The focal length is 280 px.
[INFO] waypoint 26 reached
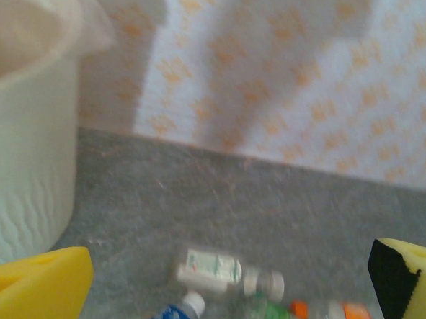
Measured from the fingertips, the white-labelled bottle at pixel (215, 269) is 31.3 cm away.
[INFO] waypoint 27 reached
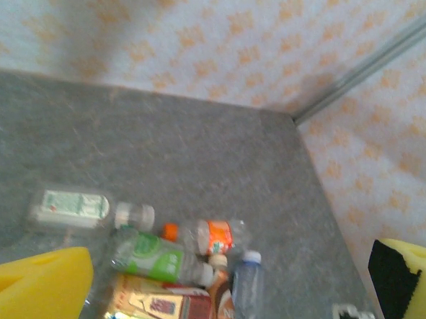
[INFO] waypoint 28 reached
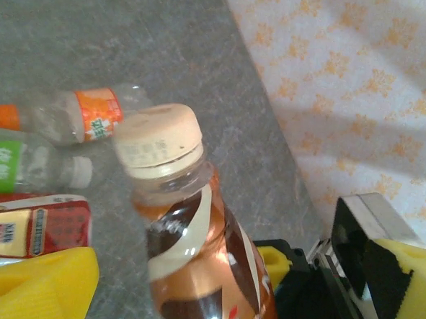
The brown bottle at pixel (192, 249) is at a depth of 11.3 cm.
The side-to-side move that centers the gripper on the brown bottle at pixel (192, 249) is 1.5 cm left.
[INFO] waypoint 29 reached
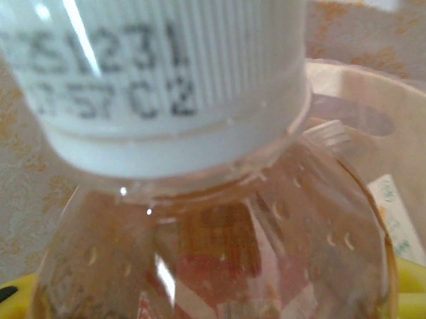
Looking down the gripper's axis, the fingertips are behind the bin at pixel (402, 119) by 12.5 cm.
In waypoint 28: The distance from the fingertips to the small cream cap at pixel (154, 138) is 4.8 cm.
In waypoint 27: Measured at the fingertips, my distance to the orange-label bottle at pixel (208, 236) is 38.4 cm.
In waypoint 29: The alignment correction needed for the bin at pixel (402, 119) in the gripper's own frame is 12.4 cm right and 0.3 cm up.
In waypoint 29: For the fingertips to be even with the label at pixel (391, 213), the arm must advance 9.6 cm.
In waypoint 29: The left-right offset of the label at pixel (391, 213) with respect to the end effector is 11.8 cm right.
